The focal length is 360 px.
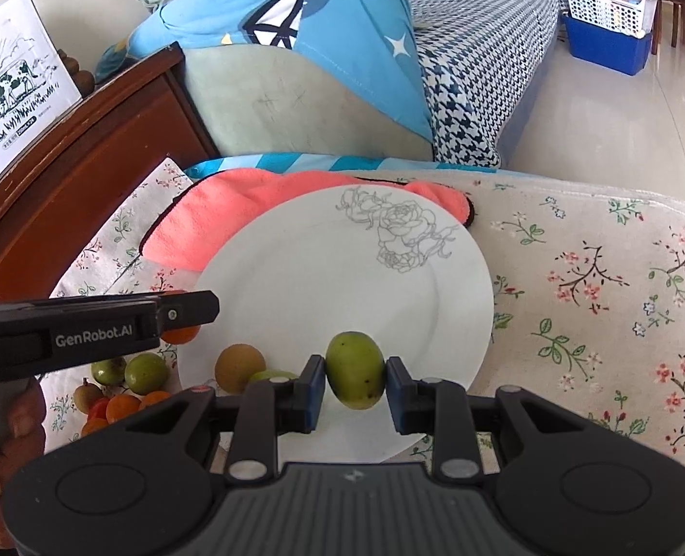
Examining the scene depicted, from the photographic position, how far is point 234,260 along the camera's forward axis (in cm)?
26.8

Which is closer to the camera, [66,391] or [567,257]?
[567,257]

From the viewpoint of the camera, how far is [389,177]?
31.6 cm

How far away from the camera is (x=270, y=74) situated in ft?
1.111

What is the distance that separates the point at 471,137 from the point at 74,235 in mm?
504

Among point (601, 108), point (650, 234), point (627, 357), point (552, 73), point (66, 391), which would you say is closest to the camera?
point (627, 357)

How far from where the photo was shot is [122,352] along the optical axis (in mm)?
114

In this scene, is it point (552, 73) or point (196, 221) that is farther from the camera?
point (552, 73)

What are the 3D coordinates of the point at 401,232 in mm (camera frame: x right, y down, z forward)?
(40, -31, 241)

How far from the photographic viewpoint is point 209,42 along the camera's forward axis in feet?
1.097

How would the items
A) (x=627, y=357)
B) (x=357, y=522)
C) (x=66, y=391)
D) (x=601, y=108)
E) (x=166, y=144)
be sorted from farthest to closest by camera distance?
(x=601, y=108) → (x=166, y=144) → (x=66, y=391) → (x=627, y=357) → (x=357, y=522)

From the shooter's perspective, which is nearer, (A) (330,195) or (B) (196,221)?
(A) (330,195)

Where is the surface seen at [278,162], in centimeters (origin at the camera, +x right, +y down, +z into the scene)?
(-7.7, -13.8, 41.1)

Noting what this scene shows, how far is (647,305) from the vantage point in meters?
0.165

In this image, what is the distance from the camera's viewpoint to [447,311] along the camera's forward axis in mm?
197

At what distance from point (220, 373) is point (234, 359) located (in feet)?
0.042

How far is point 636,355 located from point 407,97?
280 mm

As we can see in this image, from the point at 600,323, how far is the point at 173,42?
545mm

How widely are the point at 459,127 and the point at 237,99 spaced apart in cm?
27.6

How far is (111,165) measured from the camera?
0.363 metres

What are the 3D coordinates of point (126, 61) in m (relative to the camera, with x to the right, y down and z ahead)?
(-0.358, -0.355, 0.433)

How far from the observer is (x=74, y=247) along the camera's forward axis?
1.132ft

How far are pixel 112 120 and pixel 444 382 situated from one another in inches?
17.91
